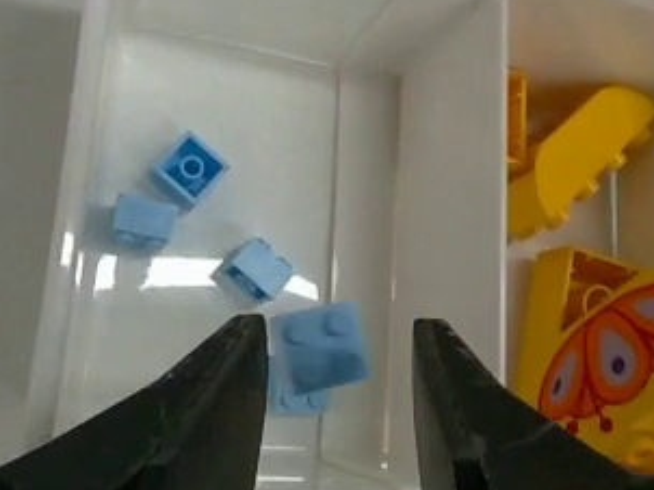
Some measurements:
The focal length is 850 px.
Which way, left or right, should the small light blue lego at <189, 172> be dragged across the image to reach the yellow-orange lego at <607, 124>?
right
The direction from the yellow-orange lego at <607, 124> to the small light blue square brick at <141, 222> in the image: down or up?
down
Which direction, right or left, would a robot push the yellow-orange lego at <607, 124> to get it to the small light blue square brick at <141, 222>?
left
